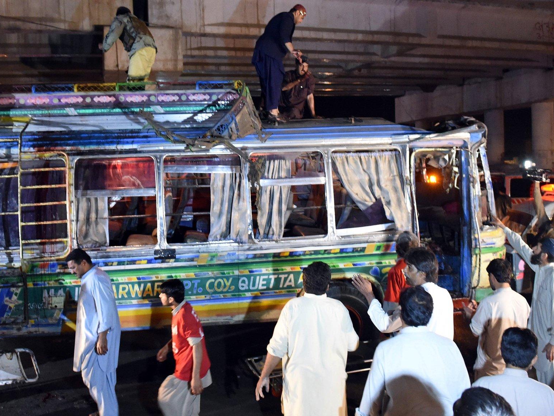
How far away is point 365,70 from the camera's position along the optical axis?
2235 cm

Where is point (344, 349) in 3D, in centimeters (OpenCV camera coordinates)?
(49, 102, 388)

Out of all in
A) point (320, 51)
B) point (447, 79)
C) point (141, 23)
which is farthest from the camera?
point (447, 79)

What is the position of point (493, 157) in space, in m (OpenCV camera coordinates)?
(11.16, -2.61, 28.12)

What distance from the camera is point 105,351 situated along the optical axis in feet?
15.9

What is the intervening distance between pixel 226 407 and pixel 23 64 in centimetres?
1499

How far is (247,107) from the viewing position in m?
6.32

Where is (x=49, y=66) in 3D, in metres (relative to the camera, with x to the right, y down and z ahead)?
(-7.30, -4.55, 16.85)

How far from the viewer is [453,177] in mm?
7668

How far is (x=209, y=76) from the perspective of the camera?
822 inches

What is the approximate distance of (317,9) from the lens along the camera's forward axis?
15.1 m

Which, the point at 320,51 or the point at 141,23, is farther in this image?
the point at 320,51

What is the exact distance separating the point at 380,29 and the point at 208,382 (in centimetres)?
1336

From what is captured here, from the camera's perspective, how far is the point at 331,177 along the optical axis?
7010mm

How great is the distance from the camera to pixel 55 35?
13966 millimetres

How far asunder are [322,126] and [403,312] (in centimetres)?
444

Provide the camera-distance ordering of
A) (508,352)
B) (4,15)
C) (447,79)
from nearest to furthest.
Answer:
(508,352) → (4,15) → (447,79)

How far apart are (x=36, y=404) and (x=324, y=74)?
1766 cm

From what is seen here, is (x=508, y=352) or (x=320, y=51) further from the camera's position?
(x=320, y=51)

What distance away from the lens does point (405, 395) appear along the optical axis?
10.5ft

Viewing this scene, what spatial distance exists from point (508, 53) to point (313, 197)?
14140mm

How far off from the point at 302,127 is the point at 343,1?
9.32 metres

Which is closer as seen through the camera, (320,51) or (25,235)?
(25,235)
